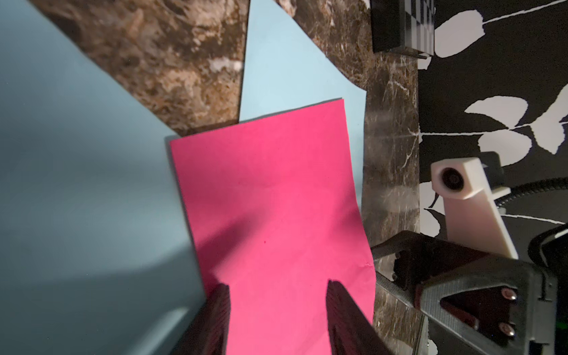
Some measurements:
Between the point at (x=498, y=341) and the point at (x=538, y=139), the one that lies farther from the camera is the point at (x=538, y=139).
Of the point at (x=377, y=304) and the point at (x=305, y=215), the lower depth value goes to the point at (x=305, y=215).
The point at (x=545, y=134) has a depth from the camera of 45.3 cm.
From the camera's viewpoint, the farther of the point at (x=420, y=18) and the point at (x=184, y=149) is the point at (x=420, y=18).
